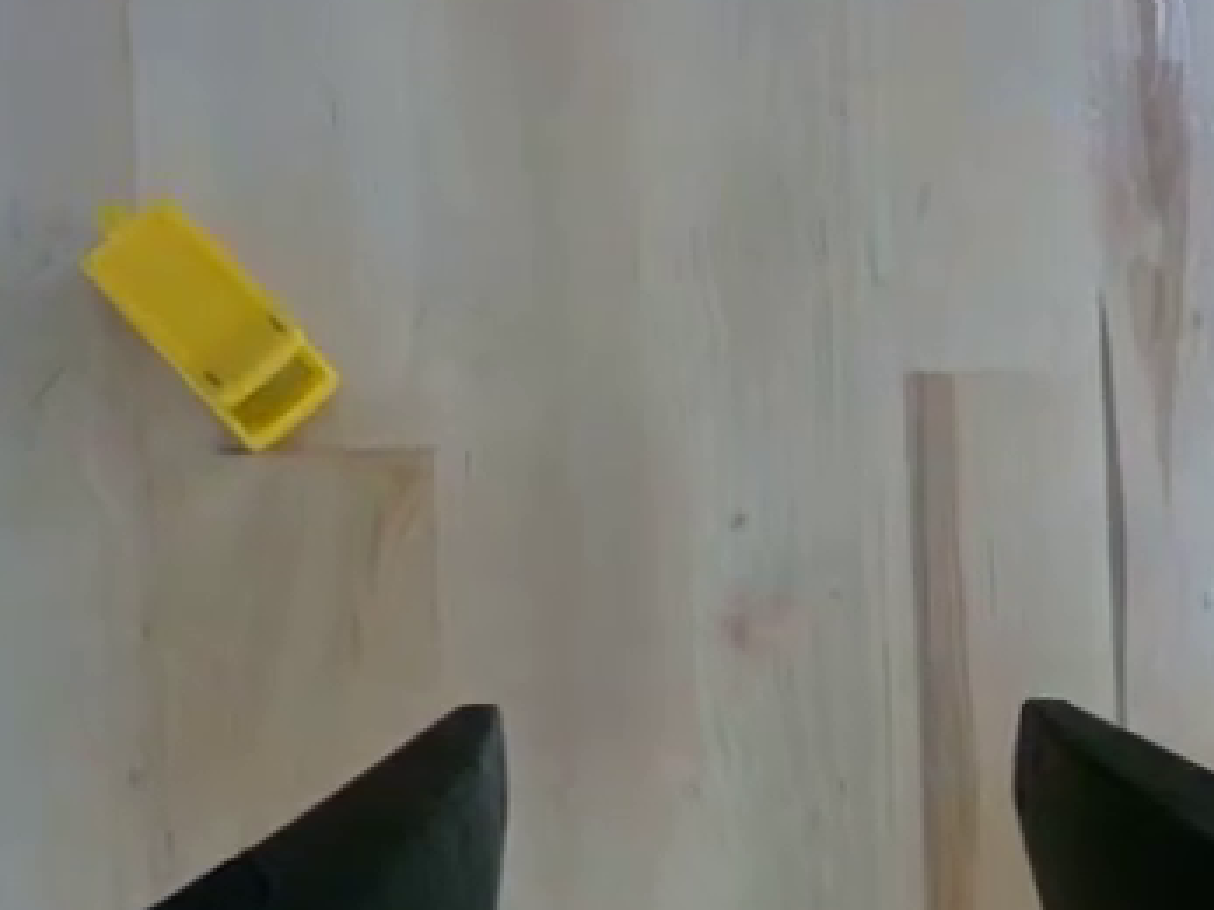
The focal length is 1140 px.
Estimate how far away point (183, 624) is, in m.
0.18
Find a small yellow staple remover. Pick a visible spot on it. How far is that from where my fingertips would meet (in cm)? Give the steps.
Where the fingertips would meet: at (789, 771), depth ≈ 10.9 cm
Small yellow staple remover: at (215, 327), depth ≈ 16.1 cm
Ahead = object depth - fingertip depth = 16.1 - 10.9 = 5.2 cm
Right of the fingertips ≈ -7.6 cm
Down from the fingertips ≈ -5.4 cm
Straight-line distance = √(ahead² + right² + down²) = √(5.2² + (-7.6)² + (-5.4)²) = 10.7 cm
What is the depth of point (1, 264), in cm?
17.2
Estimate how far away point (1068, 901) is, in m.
0.10
